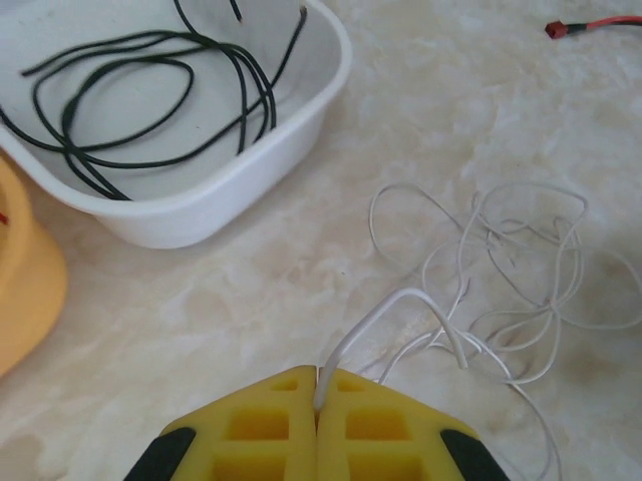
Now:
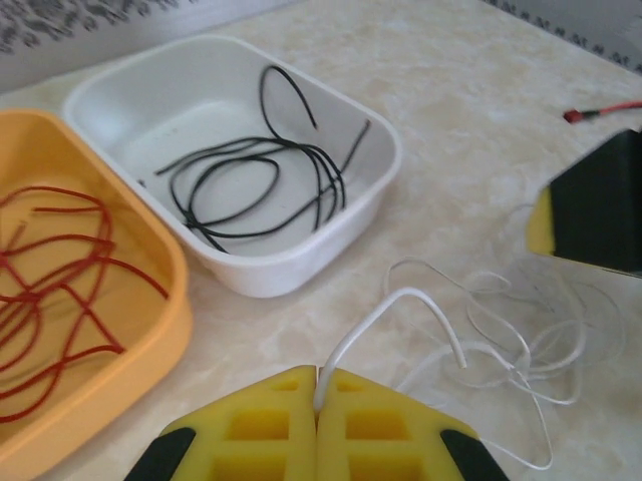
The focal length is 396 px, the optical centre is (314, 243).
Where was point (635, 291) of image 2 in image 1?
[602, 242]
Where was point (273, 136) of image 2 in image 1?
[187, 31]
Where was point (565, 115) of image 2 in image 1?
[547, 28]
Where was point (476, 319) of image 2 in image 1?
[428, 275]
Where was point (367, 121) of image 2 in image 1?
[303, 9]
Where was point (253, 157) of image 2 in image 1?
[159, 59]
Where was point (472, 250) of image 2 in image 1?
[429, 190]
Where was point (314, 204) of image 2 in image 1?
[238, 125]
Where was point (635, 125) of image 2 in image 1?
[622, 45]
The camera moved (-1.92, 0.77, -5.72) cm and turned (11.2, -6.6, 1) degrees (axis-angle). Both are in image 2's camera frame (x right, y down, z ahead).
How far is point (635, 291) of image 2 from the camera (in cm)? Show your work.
Match in image 1: (602, 242)
Lens distortion: small
Corrected for the turn = (602, 242) rotated by (-11.2, 6.6, -1) degrees = (686, 318)
Shift in x = 686 - 635 = 51 px
Pixels from centre = 686 - 314 = 372 px
Depth = (focal length · move right - pixels from centre · move ahead) / shift = (396 · (-1.92) - 372 · (-5.72)) / 51 = (-760.32 - (-2127.84)) / 51 = 1367.52 / 51 = 26.8 cm
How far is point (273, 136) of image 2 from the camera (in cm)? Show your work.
Match in image 1: (187, 31)
Lens distortion: small
Corrected for the turn = (187, 31) rotated by (-11.2, 6.6, -1) degrees = (241, 128)
Shift in x = 241 - 273 = -32 px
Pixels from centre = 241 - 314 = -73 px
Depth = (focal length · move right - pixels from centre · move ahead) / shift = (396 · (-1.92) - (-73) · (-5.72)) / (-32) = (-760.32 - 417.56) / (-32) = -1177.88 / (-32) = 36.8 cm
